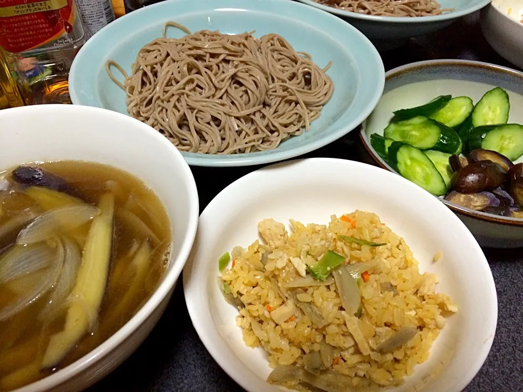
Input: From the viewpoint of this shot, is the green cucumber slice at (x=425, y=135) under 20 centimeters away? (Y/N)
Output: N.
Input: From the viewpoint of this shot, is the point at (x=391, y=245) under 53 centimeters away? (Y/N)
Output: Y.
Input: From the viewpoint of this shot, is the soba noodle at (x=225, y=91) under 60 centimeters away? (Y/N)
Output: Y.
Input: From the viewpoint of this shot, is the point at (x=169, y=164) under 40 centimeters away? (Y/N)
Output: Y.
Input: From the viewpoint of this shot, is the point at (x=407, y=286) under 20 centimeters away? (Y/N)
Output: N.
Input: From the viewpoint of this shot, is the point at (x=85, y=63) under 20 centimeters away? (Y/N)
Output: N.
